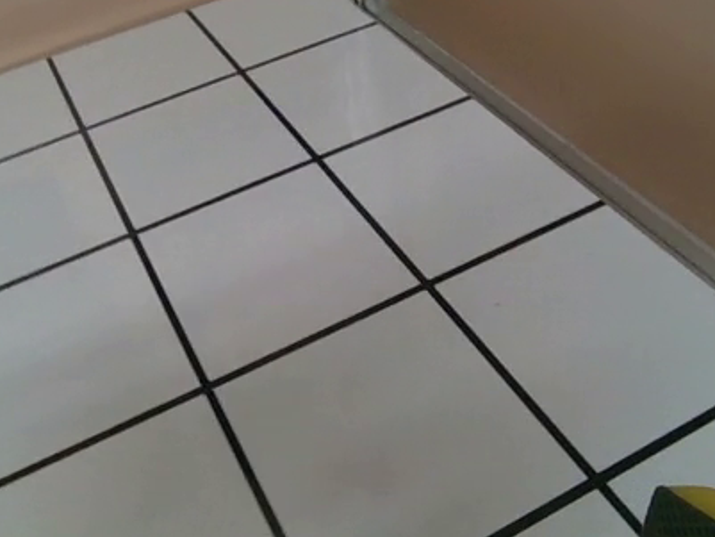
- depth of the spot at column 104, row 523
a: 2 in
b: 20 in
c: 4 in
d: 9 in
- d: 9 in
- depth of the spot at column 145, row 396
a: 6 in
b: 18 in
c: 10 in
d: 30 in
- c: 10 in
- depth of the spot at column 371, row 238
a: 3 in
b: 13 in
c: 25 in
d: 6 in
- b: 13 in
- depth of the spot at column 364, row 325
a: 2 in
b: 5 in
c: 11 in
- c: 11 in
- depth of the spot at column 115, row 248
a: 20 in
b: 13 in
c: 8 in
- b: 13 in
